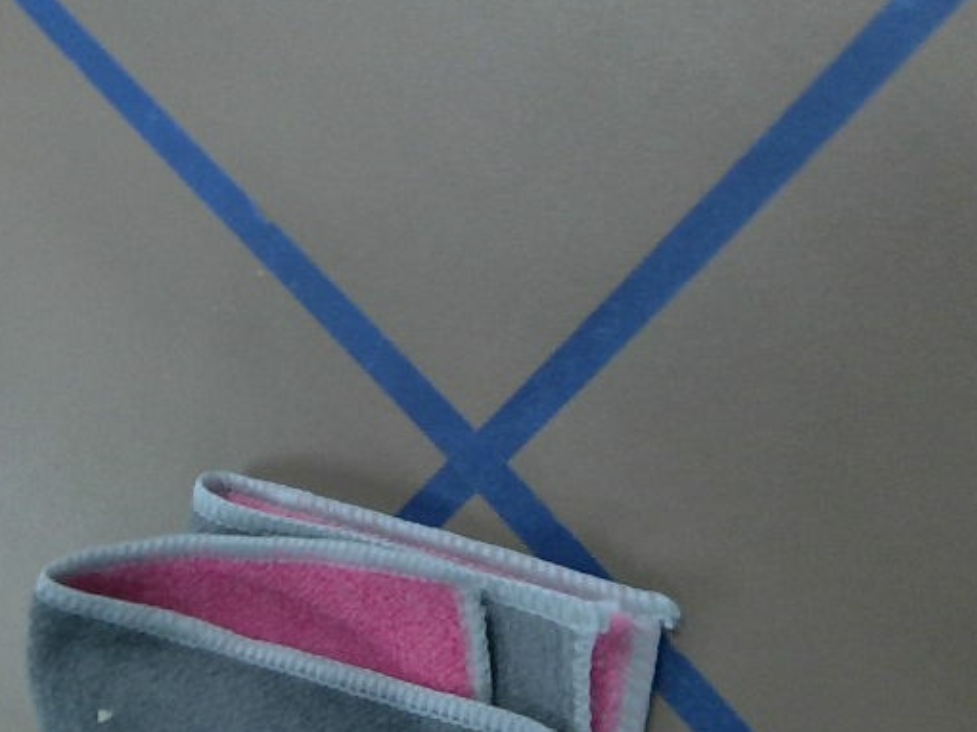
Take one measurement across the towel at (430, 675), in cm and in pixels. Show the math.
Real size ≈ 13.9 cm
Opposite edges: (31, 675), (652, 675)
Apparent size = 652 − 31 = 621 px
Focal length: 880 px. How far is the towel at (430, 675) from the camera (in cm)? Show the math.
Depth = focal length × real size ÷ apparent size = 880 × 13.9 ÷ 621 = 19.7 cm
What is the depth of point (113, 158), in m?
0.252
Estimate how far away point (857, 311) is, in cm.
17.2
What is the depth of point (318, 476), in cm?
22.7
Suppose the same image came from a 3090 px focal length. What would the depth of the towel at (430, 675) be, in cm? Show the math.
Depth = focal length × real size ÷ apparent size = 3090 × 13.9 ÷ 621 = 69.2 cm
